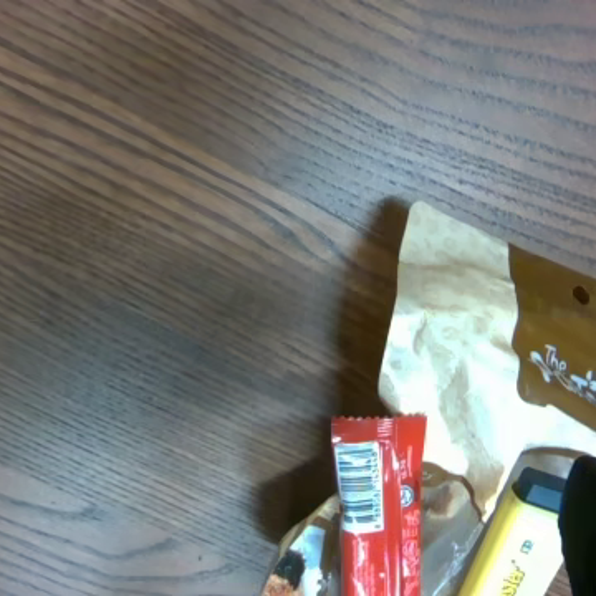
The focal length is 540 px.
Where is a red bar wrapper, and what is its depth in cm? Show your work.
Pixel: (378, 444)
Edge pixels: (341, 505), (419, 505)
Apparent size = 419 - 341 = 78 px
Actual size ≈ 2.8 cm
Depth = focal length * actual size / apparent size = 540 * 2.8 / 78 = 19.4 cm
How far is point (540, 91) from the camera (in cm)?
20.8
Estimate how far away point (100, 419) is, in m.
0.23
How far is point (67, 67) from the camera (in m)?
0.20
